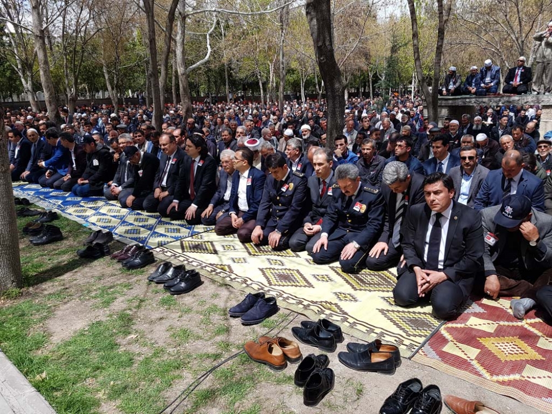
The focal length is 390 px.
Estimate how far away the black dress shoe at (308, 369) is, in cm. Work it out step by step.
Edges: (294, 383), (327, 355)
Actual size across the view ≈ 31.7 cm
Apparent size = √((327 − 294)² + (383 − 355)²) = 43 px
Depth = focal length × actual size ÷ apparent size = 390 × 31.7 ÷ 43 = 287.5 cm
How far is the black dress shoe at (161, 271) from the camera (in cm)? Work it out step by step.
Edges: (149, 281), (169, 261)
Actual size across the view ≈ 32.7 cm
Apparent size = √((169 − 149)² + (281 − 261)²) = 28 px
Depth = focal length × actual size ÷ apparent size = 390 × 32.7 ÷ 28 = 455.5 cm
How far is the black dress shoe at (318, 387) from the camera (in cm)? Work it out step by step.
Edges: (333, 371), (303, 402)
Actual size across the view ≈ 30.2 cm
Apparent size = √((333 − 303)² + (402 − 371)²) = 43 px
Depth = focal length × actual size ÷ apparent size = 390 × 30.2 ÷ 43 = 273.9 cm
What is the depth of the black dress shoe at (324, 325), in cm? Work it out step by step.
Edges: (301, 321), (344, 339)
Actual size across the view ≈ 39.7 cm
Apparent size = √((344 − 301)² + (339 − 321)²) = 47 px
Depth = focal length × actual size ÷ apparent size = 390 × 39.7 ÷ 47 = 329.4 cm
